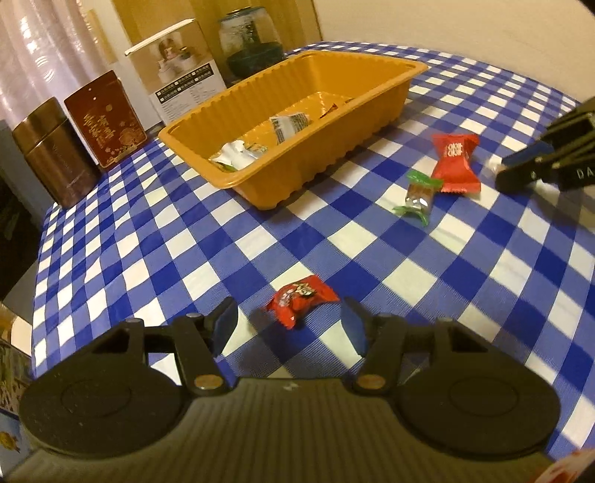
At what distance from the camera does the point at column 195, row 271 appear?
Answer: Approx. 22.4cm
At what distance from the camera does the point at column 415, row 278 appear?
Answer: Approx. 17.2cm
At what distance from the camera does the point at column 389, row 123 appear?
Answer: Approx. 29.6cm
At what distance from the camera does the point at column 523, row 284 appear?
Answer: Approx. 13.9cm
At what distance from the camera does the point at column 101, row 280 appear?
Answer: Approx. 24.5cm
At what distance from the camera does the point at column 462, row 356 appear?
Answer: Approx. 6.2cm
